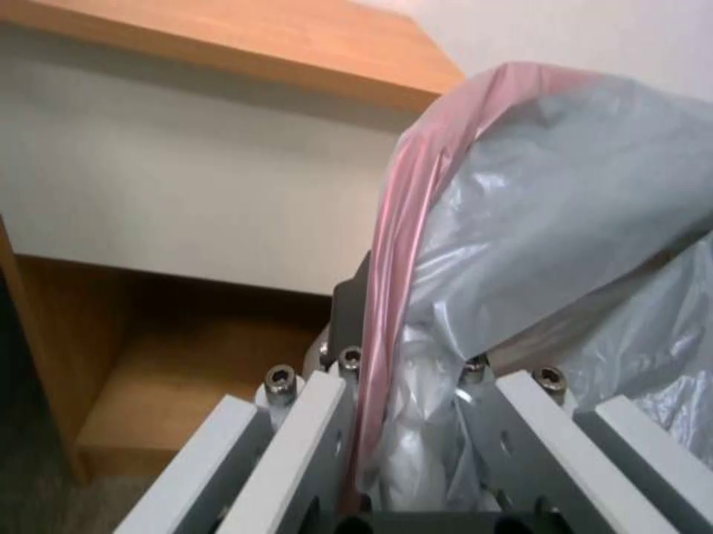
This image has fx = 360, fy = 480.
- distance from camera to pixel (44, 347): 38 cm
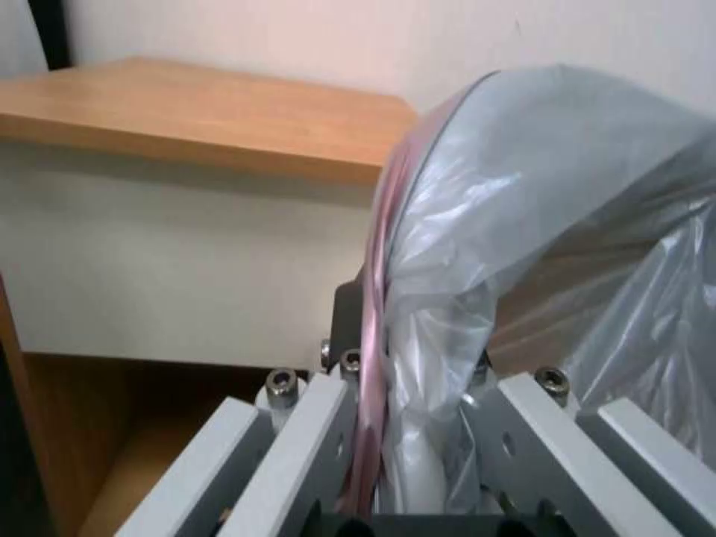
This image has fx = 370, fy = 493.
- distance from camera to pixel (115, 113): 28 cm
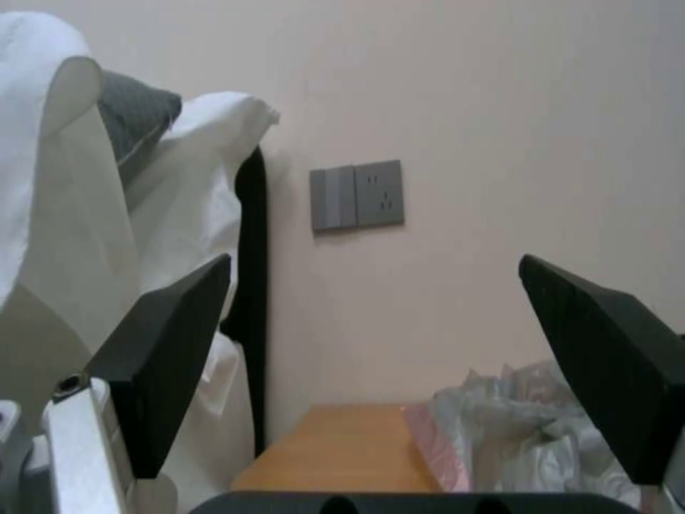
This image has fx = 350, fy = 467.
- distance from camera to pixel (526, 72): 62 cm
